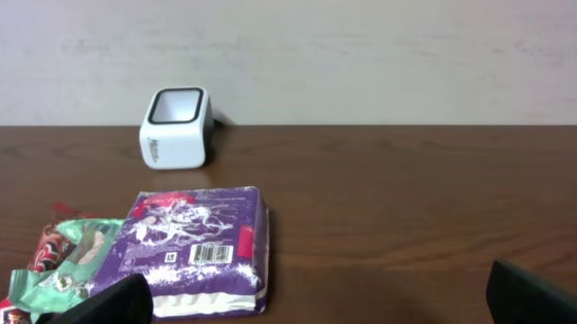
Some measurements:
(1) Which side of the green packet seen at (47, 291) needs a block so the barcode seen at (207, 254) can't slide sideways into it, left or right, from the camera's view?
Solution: Right.
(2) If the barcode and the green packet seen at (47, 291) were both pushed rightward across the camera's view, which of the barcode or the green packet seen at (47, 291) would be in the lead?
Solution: The barcode.
